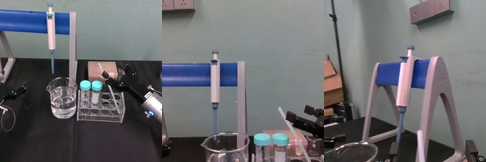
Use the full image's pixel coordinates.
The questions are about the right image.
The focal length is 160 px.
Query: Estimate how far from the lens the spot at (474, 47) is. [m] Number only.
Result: 0.673
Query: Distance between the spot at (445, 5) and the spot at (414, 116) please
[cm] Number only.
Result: 64.1
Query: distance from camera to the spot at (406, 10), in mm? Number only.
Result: 988
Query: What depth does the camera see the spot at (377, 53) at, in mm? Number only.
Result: 1304
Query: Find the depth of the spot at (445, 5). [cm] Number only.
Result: 72.2
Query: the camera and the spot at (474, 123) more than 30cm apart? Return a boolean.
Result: true
